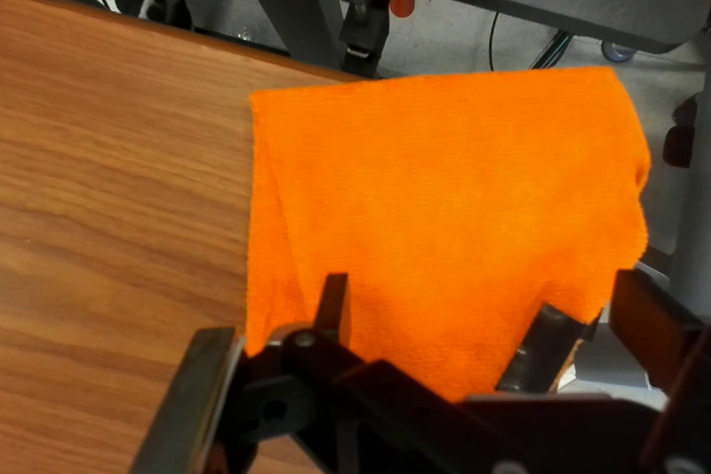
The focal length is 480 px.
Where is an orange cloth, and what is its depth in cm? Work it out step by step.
Location: (447, 185)
Opposite edges: (249, 245), (645, 228)
Span in pixels = √((645 - 249)² + (245 - 228)²) = 396 px
Real span ≈ 16.8 cm
Depth = focal length × real span / span in pixels = 480 × 16.8 / 396 = 20.4 cm
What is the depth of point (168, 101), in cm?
21.1
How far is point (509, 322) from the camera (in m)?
0.21
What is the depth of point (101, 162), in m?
0.21
